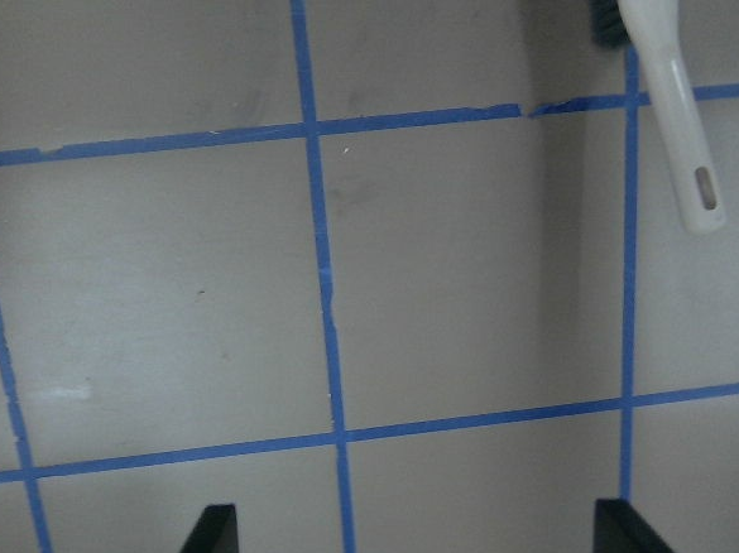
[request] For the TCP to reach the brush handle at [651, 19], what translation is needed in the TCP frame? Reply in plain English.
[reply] I'd say 166 millimeters to the right, 218 millimeters up and 228 millimeters forward.
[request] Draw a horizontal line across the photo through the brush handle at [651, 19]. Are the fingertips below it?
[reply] Yes.
